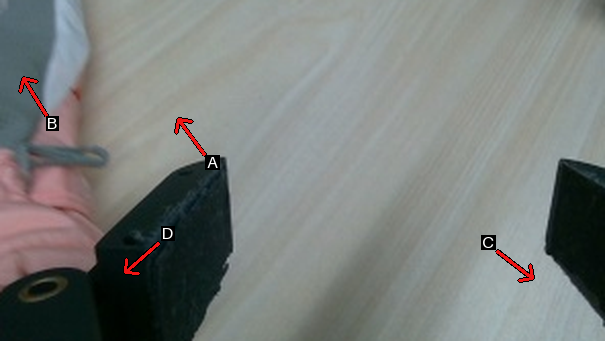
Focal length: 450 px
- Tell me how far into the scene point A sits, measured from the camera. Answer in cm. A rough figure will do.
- 19 cm
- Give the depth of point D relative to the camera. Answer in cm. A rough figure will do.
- 7 cm
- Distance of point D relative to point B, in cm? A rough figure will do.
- 13 cm
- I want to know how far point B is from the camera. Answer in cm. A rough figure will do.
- 17 cm
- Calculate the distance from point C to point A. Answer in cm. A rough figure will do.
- 16 cm
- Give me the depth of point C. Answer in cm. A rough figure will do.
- 16 cm
